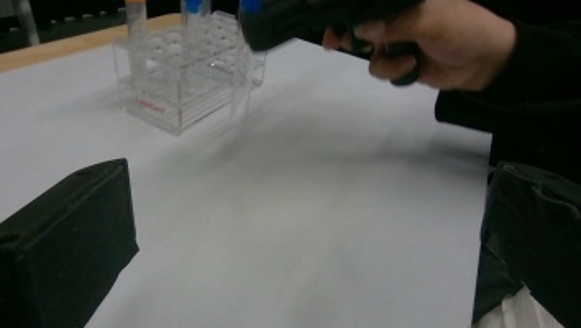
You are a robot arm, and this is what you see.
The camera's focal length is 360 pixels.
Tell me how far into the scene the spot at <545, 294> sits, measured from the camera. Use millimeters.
Its depth is about 73 millimeters.

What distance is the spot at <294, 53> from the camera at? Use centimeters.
Approximately 56.0 centimeters.

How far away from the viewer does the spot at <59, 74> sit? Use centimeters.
Estimated at 39.5 centimeters.

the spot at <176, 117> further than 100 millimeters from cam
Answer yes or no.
Yes.

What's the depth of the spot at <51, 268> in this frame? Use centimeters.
Around 5.9 centimeters.

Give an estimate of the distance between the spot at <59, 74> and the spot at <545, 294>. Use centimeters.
Roughly 46.9 centimeters in a straight line.

